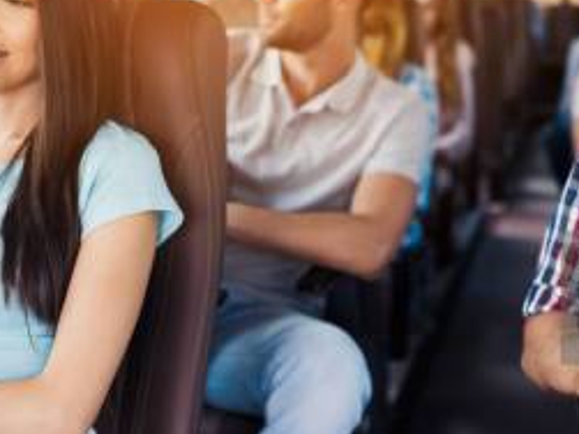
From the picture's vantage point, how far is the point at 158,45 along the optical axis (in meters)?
1.66

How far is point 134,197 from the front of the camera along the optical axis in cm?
150

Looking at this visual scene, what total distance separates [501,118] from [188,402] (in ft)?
19.9

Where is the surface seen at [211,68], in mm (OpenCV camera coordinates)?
(-123, -237, 1688)

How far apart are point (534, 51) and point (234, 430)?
8.27m

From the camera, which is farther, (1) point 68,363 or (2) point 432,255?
(2) point 432,255

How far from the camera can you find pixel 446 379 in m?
4.30

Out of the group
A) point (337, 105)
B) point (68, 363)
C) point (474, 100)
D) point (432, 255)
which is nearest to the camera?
point (68, 363)

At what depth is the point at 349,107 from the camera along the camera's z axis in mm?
2679

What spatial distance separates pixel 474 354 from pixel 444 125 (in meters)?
1.43

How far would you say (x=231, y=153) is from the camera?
9.11 feet

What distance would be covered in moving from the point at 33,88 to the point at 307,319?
40.7 inches

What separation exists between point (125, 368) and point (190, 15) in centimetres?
56

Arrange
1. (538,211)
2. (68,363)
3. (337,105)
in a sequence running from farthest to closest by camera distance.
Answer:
(538,211)
(337,105)
(68,363)

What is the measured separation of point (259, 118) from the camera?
9.04 feet

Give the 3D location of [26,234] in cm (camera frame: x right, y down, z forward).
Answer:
(-35, 2, 148)

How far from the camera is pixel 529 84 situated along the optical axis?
9.66 meters

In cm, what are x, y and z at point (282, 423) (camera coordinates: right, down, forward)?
(-1, 41, 217)

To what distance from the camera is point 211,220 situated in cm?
168

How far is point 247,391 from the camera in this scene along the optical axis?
2.32 meters

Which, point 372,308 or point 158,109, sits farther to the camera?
point 372,308

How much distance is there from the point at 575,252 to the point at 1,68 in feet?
2.89
